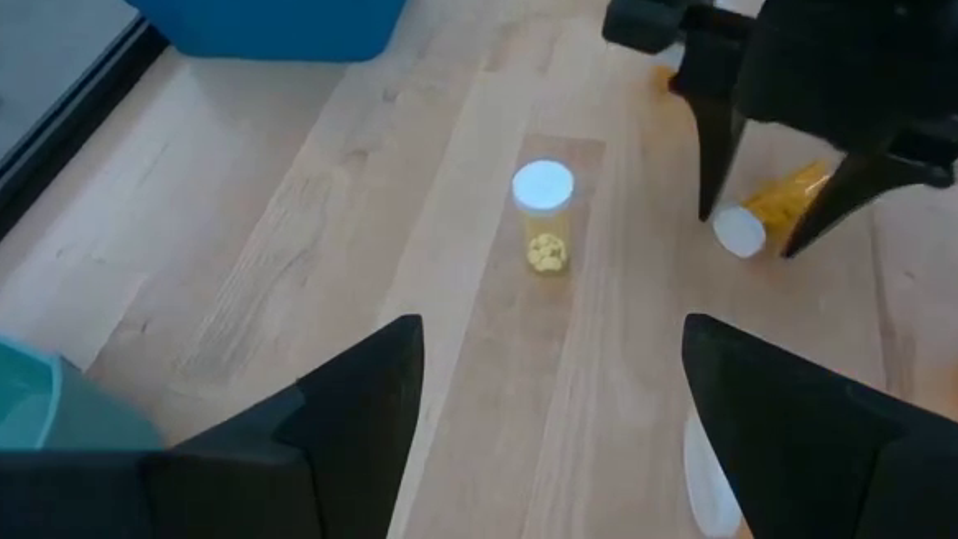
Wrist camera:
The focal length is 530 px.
To approach the pale orange medicine bottle at [756, 221] from the side away from the small bottle at [544, 183], do I come in from the right or left, in the camera view?
=> right
Hauling the pale orange medicine bottle at [756, 221] over to the small bottle at [544, 183], which side of the pale orange medicine bottle at [756, 221] is the leading side, left or right?
=> left
